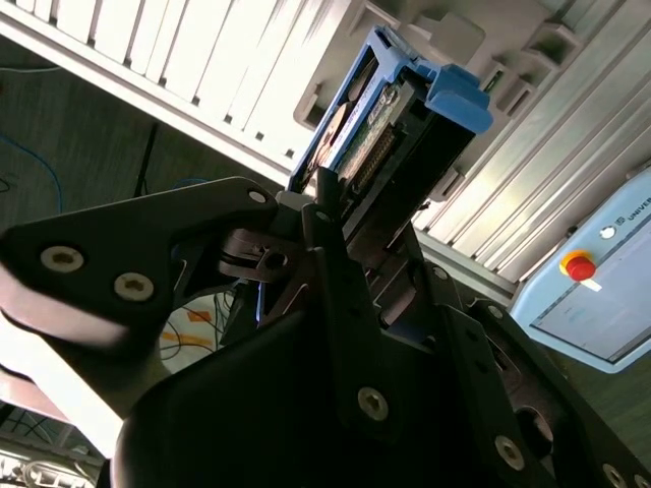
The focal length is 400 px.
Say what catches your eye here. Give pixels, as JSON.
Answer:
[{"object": "disk", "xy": [392, 122]}]

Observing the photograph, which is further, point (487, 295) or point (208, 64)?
point (487, 295)

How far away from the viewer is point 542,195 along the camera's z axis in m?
0.481

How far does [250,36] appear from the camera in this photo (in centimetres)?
40.9

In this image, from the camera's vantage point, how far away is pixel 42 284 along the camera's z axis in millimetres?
65

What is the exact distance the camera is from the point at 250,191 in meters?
0.115

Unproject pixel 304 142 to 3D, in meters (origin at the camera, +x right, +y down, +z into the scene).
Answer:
(-0.023, -0.114, 0.467)

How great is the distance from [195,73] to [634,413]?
8.189 feet

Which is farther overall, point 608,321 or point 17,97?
point 17,97

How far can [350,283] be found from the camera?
0.313 ft

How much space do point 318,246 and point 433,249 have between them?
45.2cm

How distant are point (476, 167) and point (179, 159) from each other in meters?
1.126

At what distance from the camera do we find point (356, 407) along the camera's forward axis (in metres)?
0.067

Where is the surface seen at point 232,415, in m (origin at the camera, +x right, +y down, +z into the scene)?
(-0.014, 0.027, 0.061)

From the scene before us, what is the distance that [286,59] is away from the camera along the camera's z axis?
1.373ft

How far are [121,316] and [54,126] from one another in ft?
5.224

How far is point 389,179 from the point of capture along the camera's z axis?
13.0 centimetres
